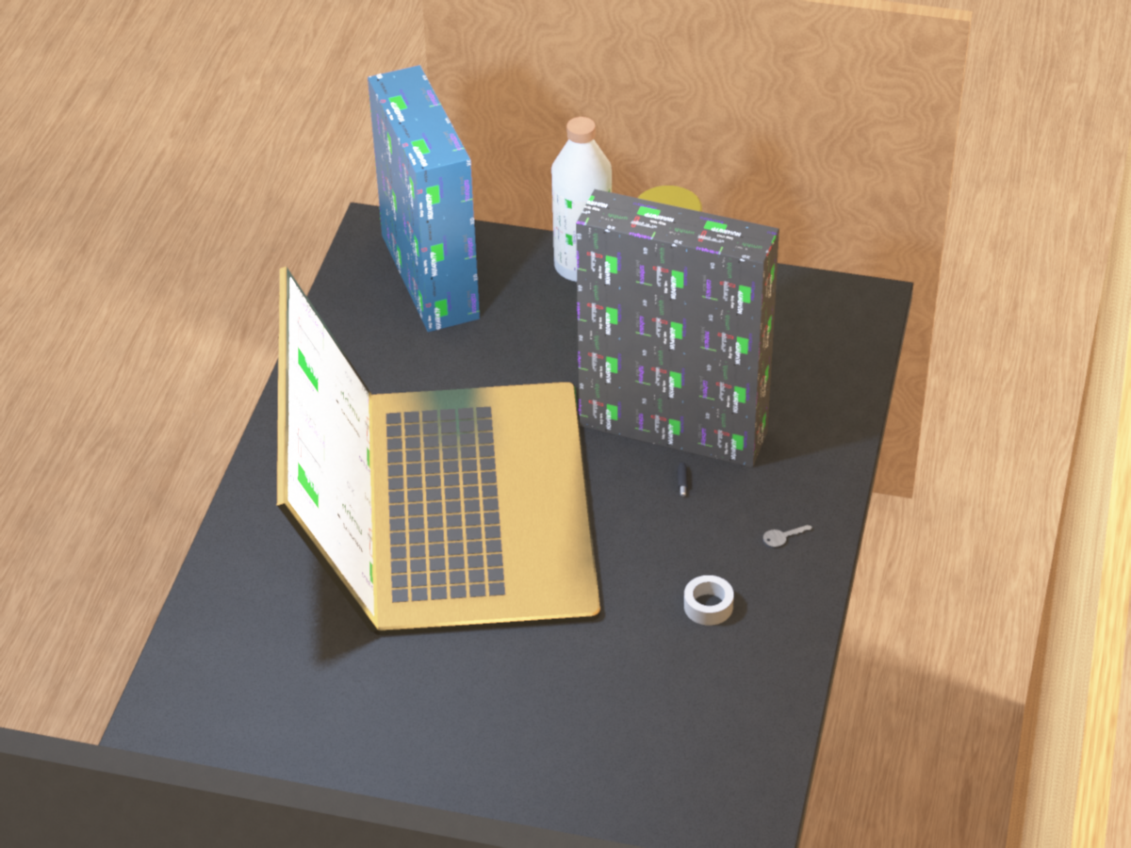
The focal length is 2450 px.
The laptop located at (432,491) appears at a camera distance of 2.50 m.
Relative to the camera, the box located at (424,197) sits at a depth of 2.55 m.
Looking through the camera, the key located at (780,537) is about 2.46 m away.
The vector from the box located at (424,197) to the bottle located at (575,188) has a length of 0.18 m.
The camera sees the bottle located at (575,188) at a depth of 2.64 m.
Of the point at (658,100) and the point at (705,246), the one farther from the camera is the point at (658,100).
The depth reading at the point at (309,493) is 2.31 m.
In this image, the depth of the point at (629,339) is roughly 2.46 m.
